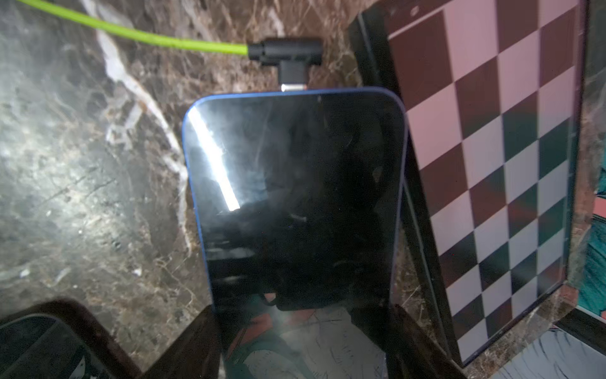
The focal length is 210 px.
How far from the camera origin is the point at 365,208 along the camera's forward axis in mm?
74

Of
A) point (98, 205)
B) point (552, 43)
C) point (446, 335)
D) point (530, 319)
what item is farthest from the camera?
point (530, 319)

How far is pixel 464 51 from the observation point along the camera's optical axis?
108 millimetres

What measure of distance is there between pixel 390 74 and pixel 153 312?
0.176 m

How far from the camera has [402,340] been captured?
68 mm

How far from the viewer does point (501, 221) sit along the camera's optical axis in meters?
0.156

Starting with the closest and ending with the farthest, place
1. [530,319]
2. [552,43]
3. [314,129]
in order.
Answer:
1. [314,129]
2. [552,43]
3. [530,319]

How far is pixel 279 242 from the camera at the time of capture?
0.076 m

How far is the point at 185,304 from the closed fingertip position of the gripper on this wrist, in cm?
7.9

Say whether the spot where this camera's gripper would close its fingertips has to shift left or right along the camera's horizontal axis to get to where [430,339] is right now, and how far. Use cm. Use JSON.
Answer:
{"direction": "right", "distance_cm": 4.0}

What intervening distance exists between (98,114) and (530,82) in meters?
0.231

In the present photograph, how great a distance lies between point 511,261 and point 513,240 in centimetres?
1.9

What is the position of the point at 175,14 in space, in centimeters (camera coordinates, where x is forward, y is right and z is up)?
(9.2, -5.4, 7.3)

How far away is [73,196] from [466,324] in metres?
0.280

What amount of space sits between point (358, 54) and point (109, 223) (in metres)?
0.152

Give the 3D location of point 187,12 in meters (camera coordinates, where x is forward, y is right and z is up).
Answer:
(0.093, -0.049, 0.075)

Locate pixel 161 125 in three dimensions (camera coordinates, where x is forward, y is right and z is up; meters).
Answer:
(0.101, -0.066, 0.031)

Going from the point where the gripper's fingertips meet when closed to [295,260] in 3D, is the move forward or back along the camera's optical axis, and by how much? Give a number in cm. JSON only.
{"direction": "back", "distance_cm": 1.7}

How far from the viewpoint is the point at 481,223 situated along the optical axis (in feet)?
0.491

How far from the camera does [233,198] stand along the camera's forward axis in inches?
2.80

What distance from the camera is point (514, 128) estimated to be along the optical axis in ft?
0.440

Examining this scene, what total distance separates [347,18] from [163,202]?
133 millimetres

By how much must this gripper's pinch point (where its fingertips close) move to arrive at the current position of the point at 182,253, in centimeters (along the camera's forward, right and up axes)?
(2.5, -6.7, 2.0)

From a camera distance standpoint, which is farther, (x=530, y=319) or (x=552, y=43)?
(x=530, y=319)

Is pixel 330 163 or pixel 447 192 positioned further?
pixel 447 192

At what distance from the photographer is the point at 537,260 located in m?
0.187

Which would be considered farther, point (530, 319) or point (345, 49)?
point (530, 319)
